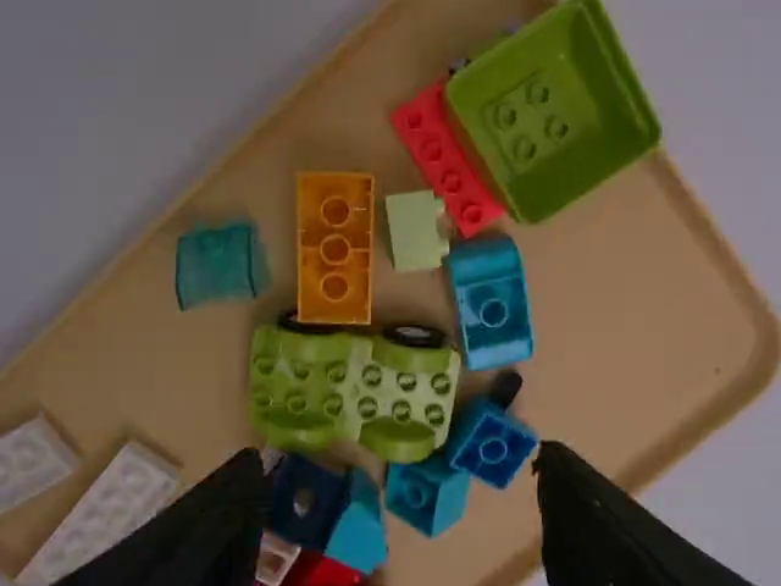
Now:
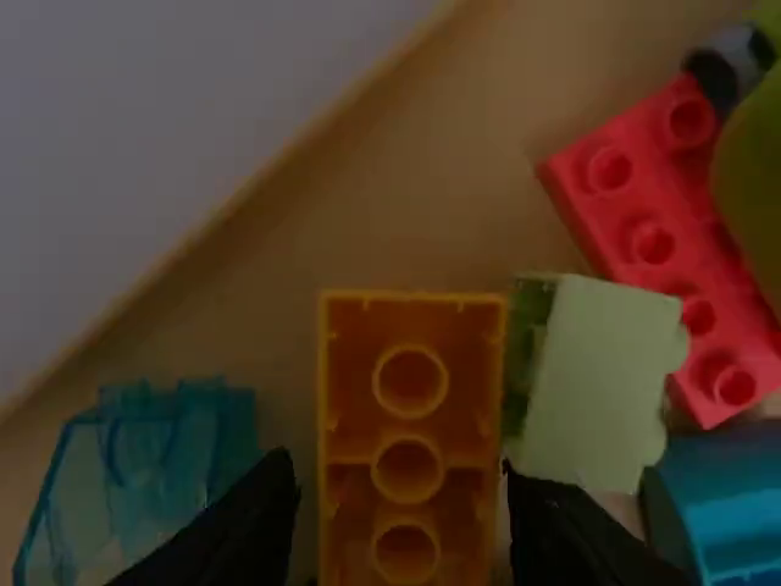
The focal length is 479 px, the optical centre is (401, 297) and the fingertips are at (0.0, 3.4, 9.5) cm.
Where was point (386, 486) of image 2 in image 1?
[326, 257]
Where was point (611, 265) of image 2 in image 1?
[418, 162]
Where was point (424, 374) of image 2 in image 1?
[342, 209]
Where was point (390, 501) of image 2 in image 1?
[328, 264]
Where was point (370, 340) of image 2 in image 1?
[318, 194]
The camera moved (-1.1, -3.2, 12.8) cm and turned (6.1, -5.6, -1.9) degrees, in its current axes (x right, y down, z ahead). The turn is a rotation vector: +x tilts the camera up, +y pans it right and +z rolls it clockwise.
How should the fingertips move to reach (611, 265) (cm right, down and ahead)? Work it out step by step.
Match in image 1: (418, 162)
Lens distortion: small
Without the rotation = (418, 162) rotated by (-6.1, 5.6, 1.9) degrees = (468, 216)
Disparity in x = 468 - 611 = -143 px
Pixels from centre = 468 - 401 = 67 px
Depth = (focal length · move right - pixels from centre · move ahead) / disparity = (479 · (-1.1) - 67 · 12.8) / (-143) = (-526.9 - 857.6) / (-143) = -1384.5 / (-143) = 9.7 cm
Right of the camera = (x - centre x) · depth / focal length = (611 - 401) · 9.7 / 479 = 4.3 cm
Down from the camera = (y - centre y) · depth / focal length = (265 - 297) · 9.7 / 479 = -0.6 cm
Offset = (right, down, depth) - fingertips = (4.3, -0.6, 9.7) - (0.0, 3.4, 9.5) = (4.3, -4.0, 0.2) cm
Would closing now pinch that exact spot? no
